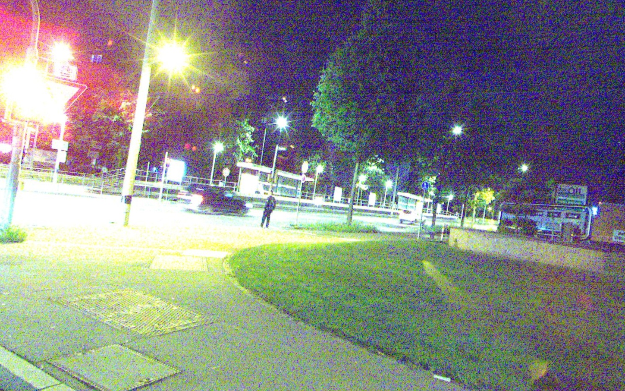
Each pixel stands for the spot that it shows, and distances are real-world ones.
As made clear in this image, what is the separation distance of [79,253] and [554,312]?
25.8 ft

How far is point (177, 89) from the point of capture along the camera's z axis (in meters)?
72.5

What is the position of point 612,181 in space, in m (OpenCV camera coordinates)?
(40.09, -1.87, 54.27)

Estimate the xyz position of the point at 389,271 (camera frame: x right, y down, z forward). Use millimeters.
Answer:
(1236, 1170, 6702)

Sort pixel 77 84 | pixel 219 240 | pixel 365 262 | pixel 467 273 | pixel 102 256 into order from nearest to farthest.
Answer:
pixel 467 273
pixel 365 262
pixel 102 256
pixel 77 84
pixel 219 240

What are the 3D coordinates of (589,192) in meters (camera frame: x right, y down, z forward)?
(37.67, -0.48, 55.39)

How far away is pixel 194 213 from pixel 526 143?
5221cm

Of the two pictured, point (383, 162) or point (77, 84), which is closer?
point (77, 84)

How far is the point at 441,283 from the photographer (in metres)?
6.05

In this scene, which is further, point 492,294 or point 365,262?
point 365,262

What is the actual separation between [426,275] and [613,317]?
2415mm

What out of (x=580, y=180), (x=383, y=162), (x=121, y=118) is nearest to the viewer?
(x=383, y=162)

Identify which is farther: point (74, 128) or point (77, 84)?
point (74, 128)

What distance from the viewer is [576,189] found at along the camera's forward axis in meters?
56.3

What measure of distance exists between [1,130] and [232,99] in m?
25.0

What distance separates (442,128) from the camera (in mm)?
36156

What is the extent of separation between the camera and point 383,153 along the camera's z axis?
2516cm

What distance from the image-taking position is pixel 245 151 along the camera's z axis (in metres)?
61.2

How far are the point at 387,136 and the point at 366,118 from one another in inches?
87.6

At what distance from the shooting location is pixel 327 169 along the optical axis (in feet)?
242

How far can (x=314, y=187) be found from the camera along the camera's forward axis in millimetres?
73883

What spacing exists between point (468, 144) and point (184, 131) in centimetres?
4462

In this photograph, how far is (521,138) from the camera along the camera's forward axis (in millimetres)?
59264
